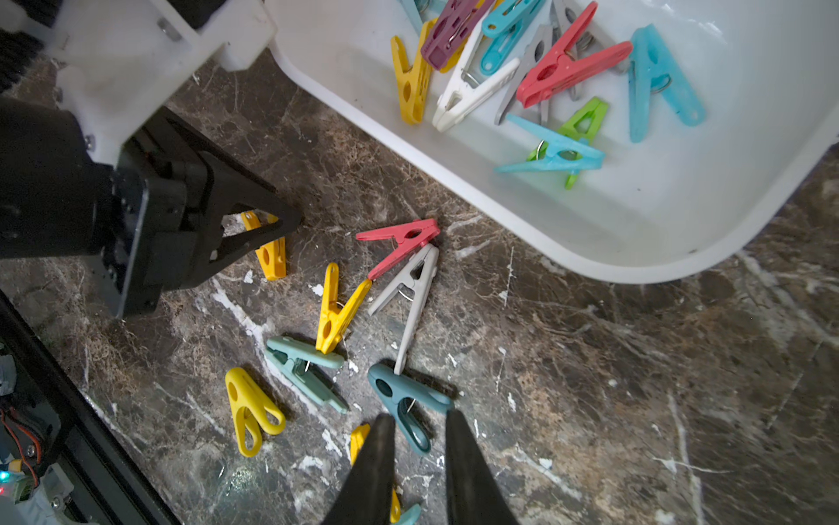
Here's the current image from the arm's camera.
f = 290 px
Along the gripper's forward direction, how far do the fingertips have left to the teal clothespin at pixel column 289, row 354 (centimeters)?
9.1
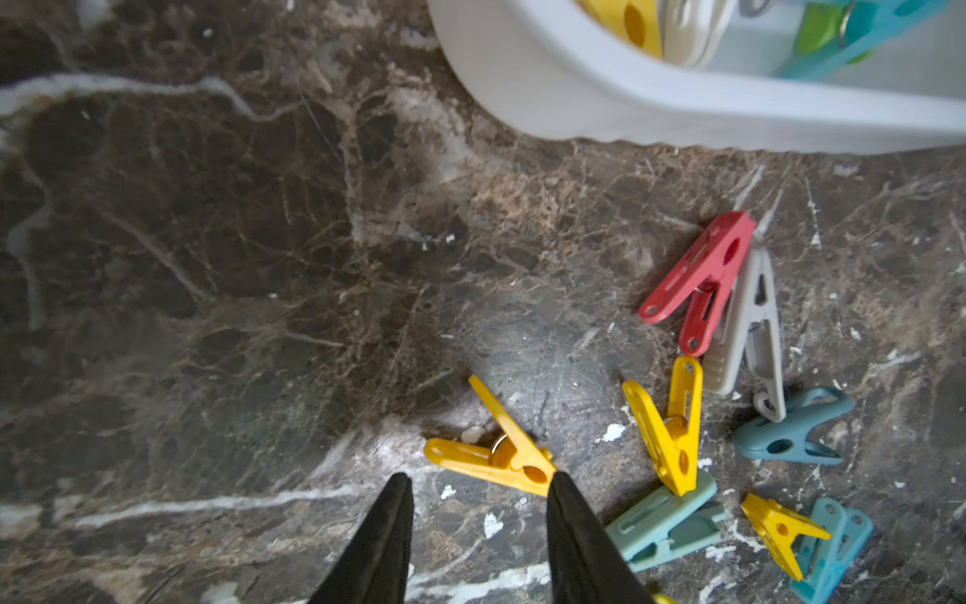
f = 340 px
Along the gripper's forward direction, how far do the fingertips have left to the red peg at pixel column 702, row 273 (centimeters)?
5.9
